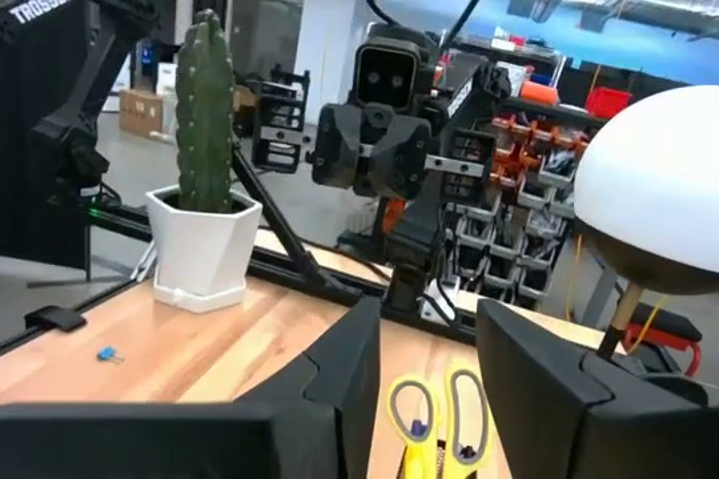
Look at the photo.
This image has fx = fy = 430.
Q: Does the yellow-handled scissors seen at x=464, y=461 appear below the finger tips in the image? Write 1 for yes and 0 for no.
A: 1.
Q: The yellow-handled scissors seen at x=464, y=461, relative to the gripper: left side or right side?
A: Right.
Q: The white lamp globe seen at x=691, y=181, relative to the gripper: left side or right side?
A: Right.
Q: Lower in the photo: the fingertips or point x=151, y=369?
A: Point x=151, y=369.
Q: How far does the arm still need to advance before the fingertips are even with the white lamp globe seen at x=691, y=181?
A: 258 millimetres.
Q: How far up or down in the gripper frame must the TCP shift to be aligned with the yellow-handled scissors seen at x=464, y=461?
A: Down by 191 millimetres.
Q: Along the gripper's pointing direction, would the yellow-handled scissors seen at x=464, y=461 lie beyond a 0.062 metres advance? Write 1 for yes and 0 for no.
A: 1
